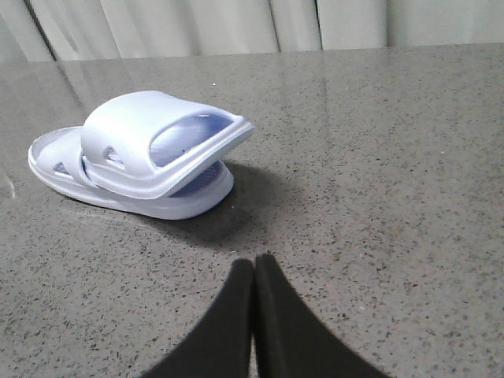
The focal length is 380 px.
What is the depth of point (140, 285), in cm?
28.0
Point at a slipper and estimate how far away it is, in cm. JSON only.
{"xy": [144, 153], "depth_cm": 25.2}
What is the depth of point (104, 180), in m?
0.31
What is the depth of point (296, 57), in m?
0.60
